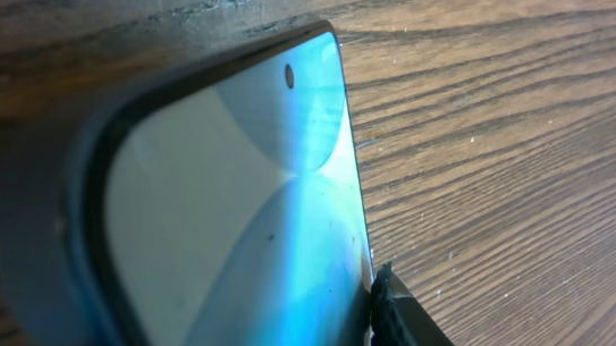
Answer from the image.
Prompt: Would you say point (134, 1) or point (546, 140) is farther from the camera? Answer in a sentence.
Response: Between point (134, 1) and point (546, 140), the object deeper in the scene is point (546, 140).

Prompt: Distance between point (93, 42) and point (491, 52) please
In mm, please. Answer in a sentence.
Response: The segment joining point (93, 42) and point (491, 52) has a length of 107 mm.

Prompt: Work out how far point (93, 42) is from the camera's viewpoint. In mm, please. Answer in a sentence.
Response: Point (93, 42) has a depth from the camera of 67 mm.

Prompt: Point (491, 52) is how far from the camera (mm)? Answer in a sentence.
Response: The estimated depth of point (491, 52) from the camera is 112 mm.

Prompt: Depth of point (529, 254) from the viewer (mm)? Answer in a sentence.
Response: The camera's distance to point (529, 254) comes out to 152 mm.

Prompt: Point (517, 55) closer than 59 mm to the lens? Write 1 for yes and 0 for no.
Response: 0

